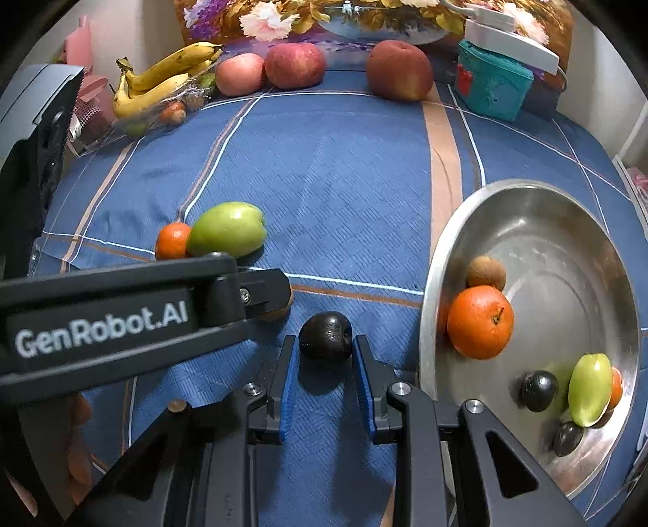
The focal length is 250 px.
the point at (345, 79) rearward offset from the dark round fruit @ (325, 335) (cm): 12.7
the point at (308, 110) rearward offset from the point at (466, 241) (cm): 8.9
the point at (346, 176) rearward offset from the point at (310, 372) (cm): 4.0
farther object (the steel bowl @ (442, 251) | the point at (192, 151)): point at (192, 151)
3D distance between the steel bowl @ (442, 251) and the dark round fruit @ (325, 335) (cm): 7.2
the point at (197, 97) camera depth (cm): 24.0
